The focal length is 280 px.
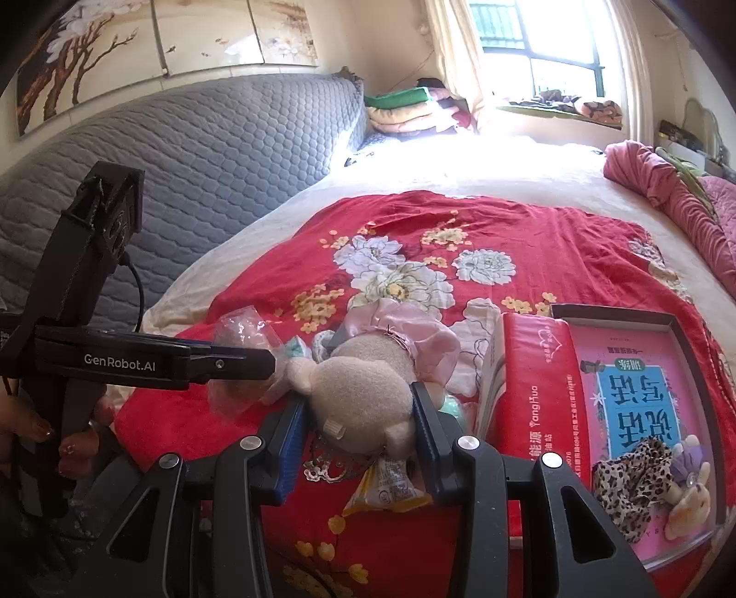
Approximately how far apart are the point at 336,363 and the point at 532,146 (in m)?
1.66

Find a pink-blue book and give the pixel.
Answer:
[644, 395]

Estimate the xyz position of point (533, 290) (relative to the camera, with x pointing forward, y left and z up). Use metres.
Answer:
(0.347, -0.241, 0.035)

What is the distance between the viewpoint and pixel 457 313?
343 millimetres

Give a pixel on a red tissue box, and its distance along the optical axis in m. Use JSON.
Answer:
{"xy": [529, 391], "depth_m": 0.159}

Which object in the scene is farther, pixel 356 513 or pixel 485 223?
pixel 485 223

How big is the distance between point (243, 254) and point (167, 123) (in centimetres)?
48.6

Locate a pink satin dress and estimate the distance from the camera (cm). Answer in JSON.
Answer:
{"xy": [433, 342], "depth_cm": 13.5}

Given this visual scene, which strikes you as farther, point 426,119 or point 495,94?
point 495,94

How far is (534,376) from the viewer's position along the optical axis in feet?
0.55

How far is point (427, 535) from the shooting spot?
0.17m

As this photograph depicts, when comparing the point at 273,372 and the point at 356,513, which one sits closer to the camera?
the point at 273,372

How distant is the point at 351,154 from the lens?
51.95 inches

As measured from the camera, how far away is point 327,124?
115.4 centimetres

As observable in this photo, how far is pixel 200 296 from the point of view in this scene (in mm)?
514

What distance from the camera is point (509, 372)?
0.570ft

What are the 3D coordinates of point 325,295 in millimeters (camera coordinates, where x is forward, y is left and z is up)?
(430, 56, 30)

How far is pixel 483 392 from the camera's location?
0.21m

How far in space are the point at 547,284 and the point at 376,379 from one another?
370 millimetres

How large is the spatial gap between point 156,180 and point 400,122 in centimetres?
154.2
